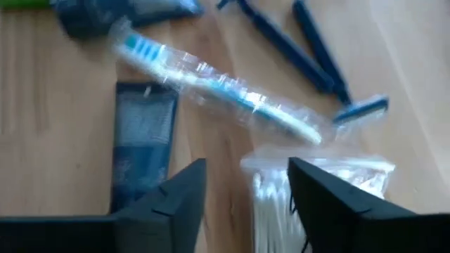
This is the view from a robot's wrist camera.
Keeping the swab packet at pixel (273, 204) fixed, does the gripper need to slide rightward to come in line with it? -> Yes.
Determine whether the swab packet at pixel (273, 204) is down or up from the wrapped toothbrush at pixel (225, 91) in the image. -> Down.
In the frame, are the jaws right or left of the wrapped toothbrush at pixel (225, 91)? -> Right.
